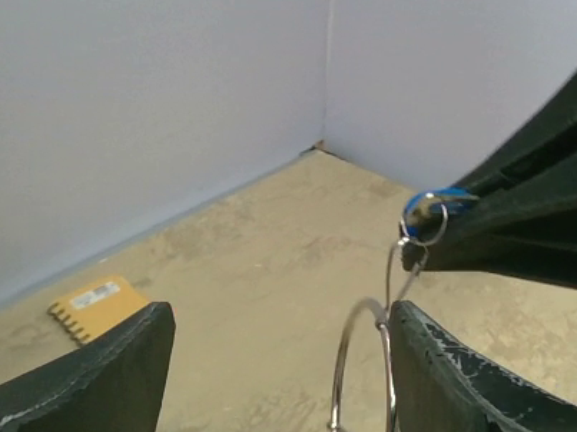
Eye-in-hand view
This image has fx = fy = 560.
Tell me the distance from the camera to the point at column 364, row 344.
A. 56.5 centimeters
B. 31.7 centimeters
A
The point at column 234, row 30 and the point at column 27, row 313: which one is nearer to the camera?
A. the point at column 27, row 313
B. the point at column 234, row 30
A
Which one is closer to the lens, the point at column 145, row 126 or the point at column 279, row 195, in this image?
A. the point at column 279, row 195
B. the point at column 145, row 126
B
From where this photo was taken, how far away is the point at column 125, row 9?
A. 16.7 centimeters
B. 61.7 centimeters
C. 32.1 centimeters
B
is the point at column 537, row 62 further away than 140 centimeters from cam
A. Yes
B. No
B
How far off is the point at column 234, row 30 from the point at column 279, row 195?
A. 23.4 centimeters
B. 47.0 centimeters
A
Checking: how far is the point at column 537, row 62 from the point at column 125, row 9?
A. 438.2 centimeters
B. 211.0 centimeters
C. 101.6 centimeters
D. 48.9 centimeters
D
